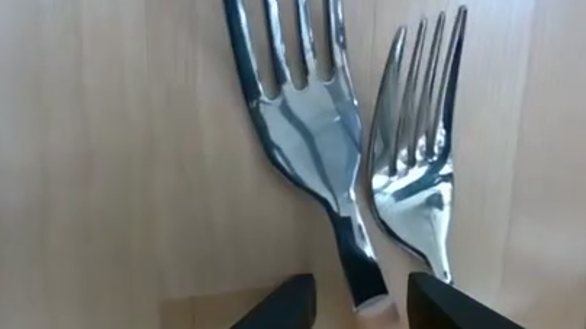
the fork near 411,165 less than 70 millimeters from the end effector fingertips Yes
